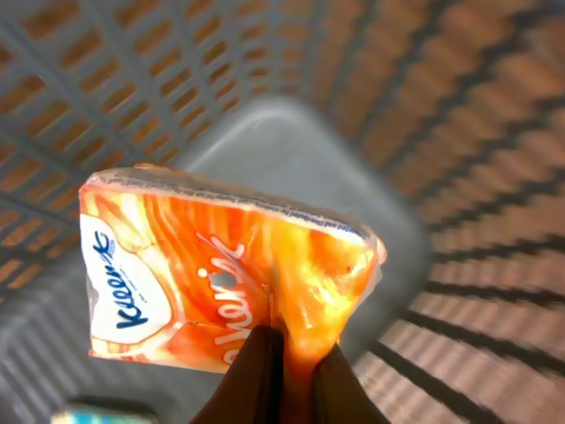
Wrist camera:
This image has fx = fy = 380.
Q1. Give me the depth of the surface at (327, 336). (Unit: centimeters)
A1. 7.8 centimeters or so.

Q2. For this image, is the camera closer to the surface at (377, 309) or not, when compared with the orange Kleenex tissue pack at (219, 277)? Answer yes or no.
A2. No.

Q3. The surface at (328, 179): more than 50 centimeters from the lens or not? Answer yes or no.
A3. No.

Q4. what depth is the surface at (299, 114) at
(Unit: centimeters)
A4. Maybe 35.2 centimeters.

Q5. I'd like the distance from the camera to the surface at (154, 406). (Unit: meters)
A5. Looks like 0.306 meters.

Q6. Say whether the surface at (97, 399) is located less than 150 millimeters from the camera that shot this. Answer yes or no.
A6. No.

